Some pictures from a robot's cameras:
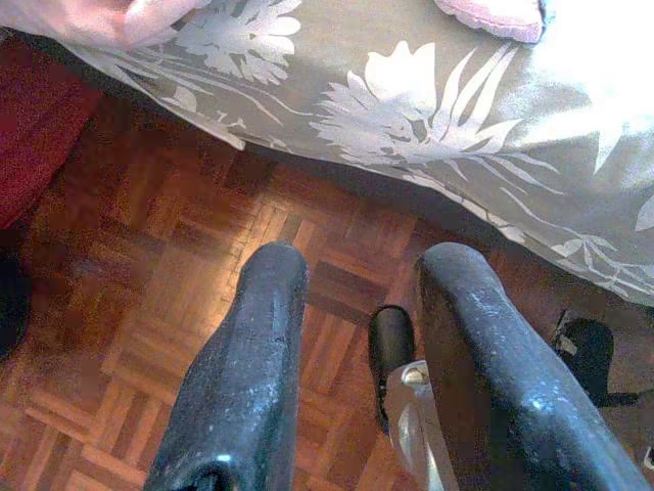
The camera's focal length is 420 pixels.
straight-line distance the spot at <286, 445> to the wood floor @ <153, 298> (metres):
0.735
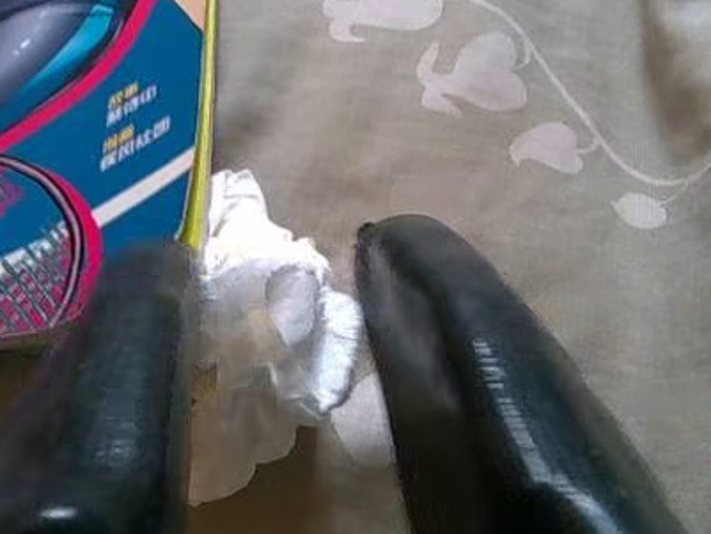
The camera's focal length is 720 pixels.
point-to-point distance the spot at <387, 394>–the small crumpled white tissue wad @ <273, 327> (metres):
0.022
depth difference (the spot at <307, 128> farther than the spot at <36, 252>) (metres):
0.028
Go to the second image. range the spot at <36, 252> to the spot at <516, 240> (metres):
0.094
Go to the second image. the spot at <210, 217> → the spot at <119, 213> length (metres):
0.017
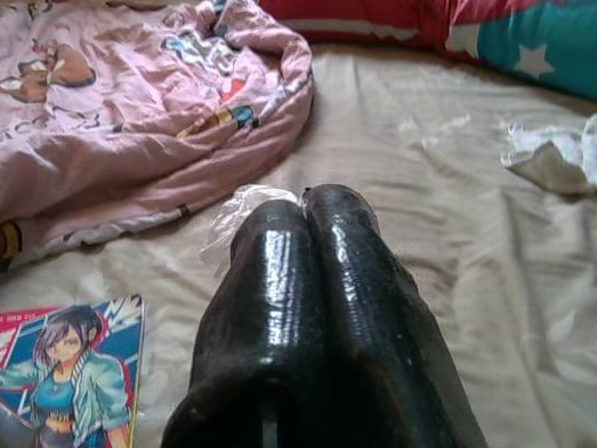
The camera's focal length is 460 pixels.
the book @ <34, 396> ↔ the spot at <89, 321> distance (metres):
0.071
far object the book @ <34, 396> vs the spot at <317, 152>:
spot at <317, 152>
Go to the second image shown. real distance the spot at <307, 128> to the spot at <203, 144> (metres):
0.030
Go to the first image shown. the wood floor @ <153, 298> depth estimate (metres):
0.730
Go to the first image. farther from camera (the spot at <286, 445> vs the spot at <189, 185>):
spot at <189, 185>
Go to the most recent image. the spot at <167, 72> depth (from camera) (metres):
0.789
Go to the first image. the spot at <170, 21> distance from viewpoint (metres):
0.264
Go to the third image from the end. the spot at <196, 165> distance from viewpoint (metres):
0.732
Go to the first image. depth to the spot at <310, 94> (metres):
0.319
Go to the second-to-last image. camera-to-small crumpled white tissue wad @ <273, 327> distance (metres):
0.111
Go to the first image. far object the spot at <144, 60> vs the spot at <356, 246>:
spot at <356, 246>
